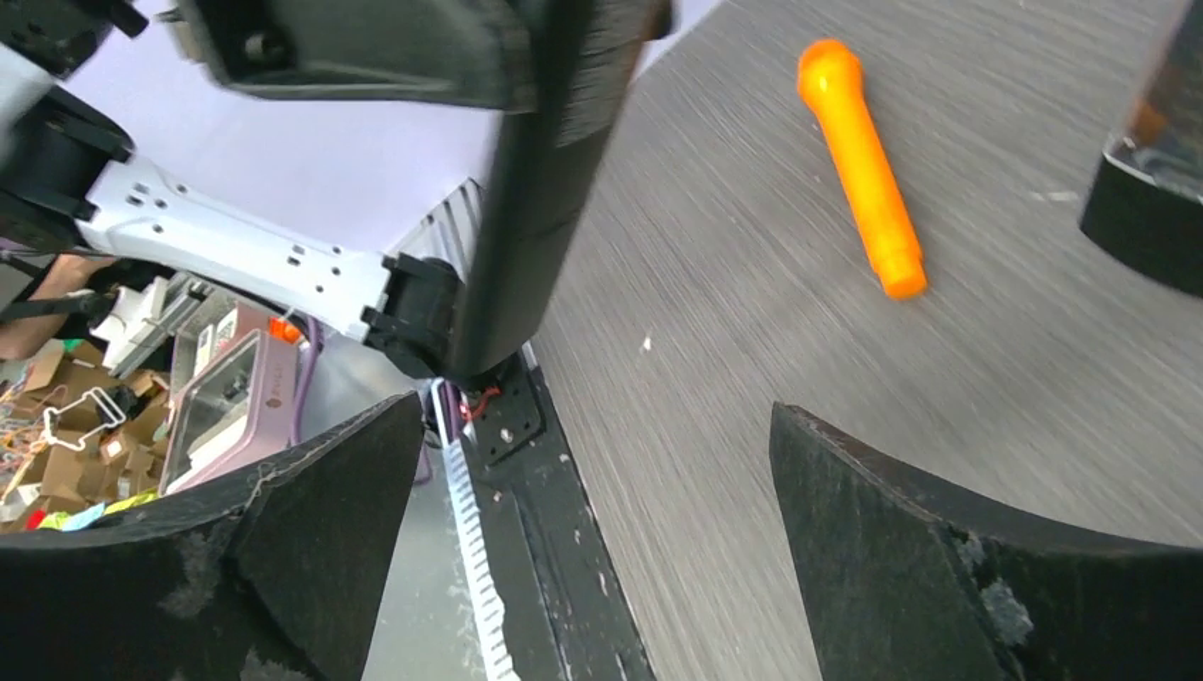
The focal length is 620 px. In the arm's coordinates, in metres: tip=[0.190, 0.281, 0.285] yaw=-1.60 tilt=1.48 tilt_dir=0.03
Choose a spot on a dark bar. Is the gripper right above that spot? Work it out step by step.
Dark bar: pixel (532, 199)
Where the gripper would land: (862, 599)
Error right in the picture: about 0.007 m (measured parallel to the ground, though from here the point appears left of the landing spot)
Error up in the picture: about 0.037 m
Picture right, in the arm's axes = (cos(yaw), sin(yaw)) = (cos(-1.60), sin(-1.60)) = (-0.029, -1.000)
Picture up, in the arm's axes = (-sin(yaw), cos(yaw)) = (1.000, -0.029)
Move = error right * picture right + error up * picture up = 0.007 * (-0.029, -1.000) + 0.037 * (1.000, -0.029) = (0.037, -0.008) m
Target = tip + move = (0.190, 0.281) + (0.037, -0.008) = (0.227, 0.273) m
Distance to move = sqrt(0.037^2 + (-0.008)^2) = 0.038 m
Lined up (within 0.02 m)? 0.038 >= 0.02, so no
